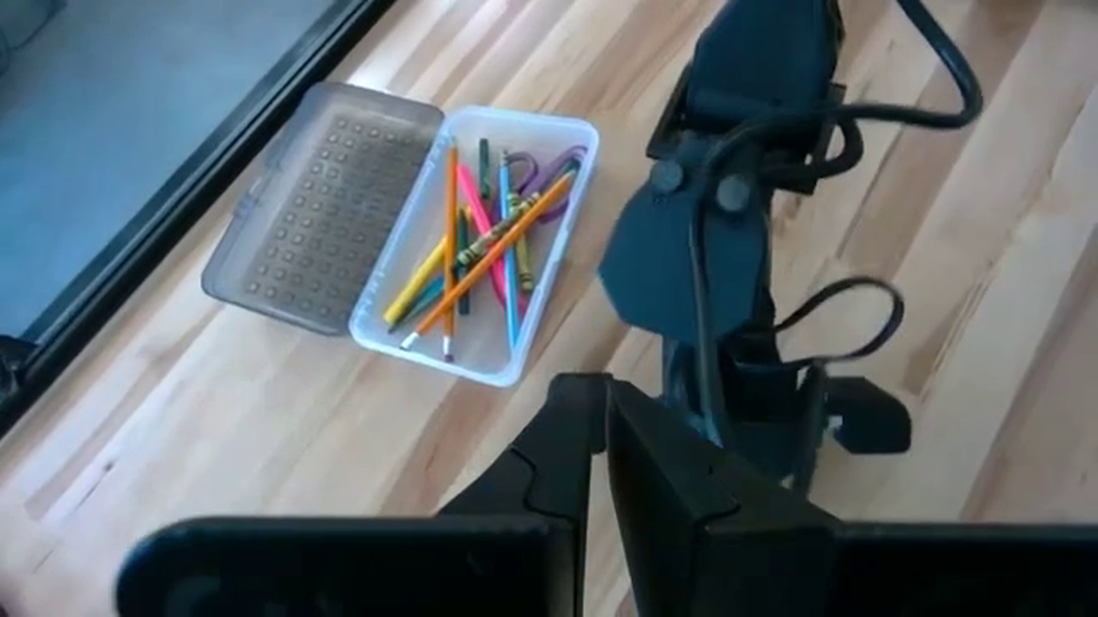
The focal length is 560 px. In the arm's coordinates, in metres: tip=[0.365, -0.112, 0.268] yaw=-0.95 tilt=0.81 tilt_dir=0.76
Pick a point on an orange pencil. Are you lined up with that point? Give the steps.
Orange pencil: pixel (555, 194)
Spot straight below the gripper: (633, 525)
Error right in the picture ≈ -0.045 m
Error up in the picture ≈ 0.238 m
Picture right, in the arm's axes = (cos(yaw), sin(yaw)) = (cos(-0.95), sin(-0.95)) = (0.582, -0.813)
Picture up, in the arm's axes = (-sin(yaw), cos(yaw)) = (0.813, 0.582)
Move = error right · picture right + error up · picture up = -0.045 · (0.582, -0.813) + 0.238 · (0.813, 0.582) = (0.167, 0.175) m
New position = tip + move = (0.365, -0.112) + (0.167, 0.175) = (0.532, 0.063) m
Length of the move = √(0.167² + 0.175²) = 0.242 m
Lined up (within 0.02 m)? 0.242 ≥ 0.02, so no
